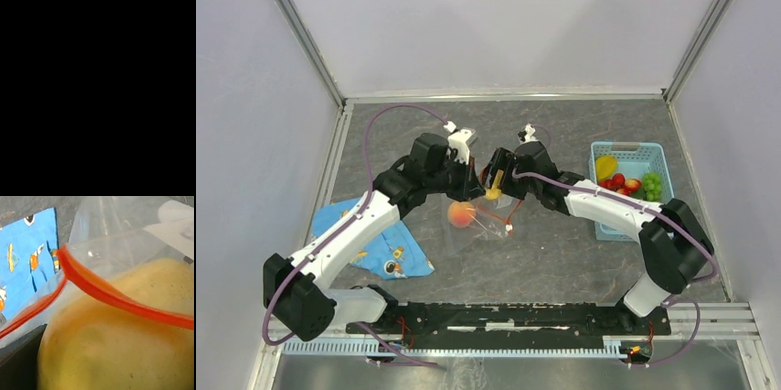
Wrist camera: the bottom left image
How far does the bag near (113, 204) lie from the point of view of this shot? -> Close to 32.5 centimetres.
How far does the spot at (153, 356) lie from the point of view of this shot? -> Close to 9.4 centimetres.
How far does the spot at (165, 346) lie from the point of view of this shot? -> Close to 9.6 centimetres.
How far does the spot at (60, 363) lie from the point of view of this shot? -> Close to 10.0 centimetres.
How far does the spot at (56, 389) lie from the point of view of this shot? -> Close to 10.0 centimetres.
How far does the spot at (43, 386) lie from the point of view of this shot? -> Close to 10.7 centimetres.
